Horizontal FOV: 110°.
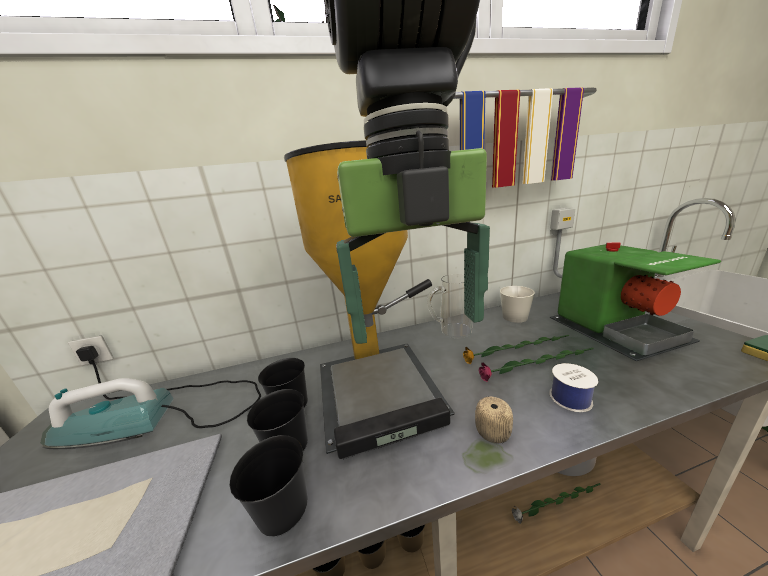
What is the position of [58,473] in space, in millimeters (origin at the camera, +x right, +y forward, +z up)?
(-741, 614, -422)

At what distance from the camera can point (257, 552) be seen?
1.434 ft

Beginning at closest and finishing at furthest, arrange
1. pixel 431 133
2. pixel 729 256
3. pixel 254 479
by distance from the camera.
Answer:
1. pixel 431 133
2. pixel 254 479
3. pixel 729 256

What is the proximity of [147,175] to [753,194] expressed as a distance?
2.62 metres

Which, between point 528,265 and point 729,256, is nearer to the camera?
point 528,265

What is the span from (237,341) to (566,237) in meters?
1.37

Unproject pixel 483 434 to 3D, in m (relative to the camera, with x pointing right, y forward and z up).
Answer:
(0.212, 0.574, -0.312)

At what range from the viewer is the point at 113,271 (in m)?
0.78

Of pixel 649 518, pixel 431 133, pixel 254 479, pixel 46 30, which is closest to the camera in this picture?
pixel 431 133

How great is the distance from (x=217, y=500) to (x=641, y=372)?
3.433 feet

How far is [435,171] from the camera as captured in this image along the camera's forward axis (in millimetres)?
177

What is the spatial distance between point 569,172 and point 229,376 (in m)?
1.36

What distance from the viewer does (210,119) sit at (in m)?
0.73

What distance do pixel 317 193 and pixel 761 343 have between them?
1.21 m

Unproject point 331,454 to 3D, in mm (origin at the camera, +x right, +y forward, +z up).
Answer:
(-115, 588, -363)

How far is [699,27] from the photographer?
101.5cm

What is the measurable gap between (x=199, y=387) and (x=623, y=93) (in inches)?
72.13

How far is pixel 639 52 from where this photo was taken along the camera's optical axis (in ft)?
3.19

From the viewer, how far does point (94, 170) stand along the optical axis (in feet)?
2.29

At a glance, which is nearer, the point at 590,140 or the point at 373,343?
the point at 373,343

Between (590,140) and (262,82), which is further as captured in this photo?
(590,140)

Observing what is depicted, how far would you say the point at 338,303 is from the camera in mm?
985

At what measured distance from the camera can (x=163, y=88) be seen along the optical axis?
685mm
